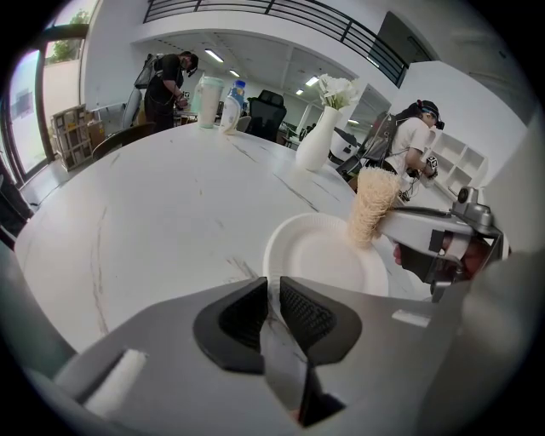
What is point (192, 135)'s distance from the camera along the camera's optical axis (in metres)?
0.321

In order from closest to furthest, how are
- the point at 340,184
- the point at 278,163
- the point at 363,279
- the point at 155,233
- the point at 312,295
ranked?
the point at 312,295, the point at 155,233, the point at 363,279, the point at 278,163, the point at 340,184

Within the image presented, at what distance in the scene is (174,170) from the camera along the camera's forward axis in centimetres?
18.1

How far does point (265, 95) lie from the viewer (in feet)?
4.374

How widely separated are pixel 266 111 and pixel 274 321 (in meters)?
2.023

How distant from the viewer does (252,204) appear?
18.6 centimetres

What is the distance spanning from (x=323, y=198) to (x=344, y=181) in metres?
0.304

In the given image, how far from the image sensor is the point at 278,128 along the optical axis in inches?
64.91

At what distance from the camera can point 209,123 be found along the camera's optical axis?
415mm

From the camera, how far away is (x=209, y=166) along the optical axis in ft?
0.731

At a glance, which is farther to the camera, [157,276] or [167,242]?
[167,242]

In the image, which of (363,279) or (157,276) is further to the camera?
(363,279)

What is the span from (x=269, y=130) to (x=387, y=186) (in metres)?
1.957

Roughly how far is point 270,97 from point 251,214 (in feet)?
6.462

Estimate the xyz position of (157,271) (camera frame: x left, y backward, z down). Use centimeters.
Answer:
(9.8, -8.3, 4.8)

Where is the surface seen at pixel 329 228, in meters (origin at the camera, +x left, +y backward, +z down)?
(-0.085, -0.181, 0.020)

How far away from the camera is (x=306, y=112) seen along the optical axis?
4202 mm

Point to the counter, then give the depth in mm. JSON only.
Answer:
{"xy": [153, 212], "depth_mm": 118}
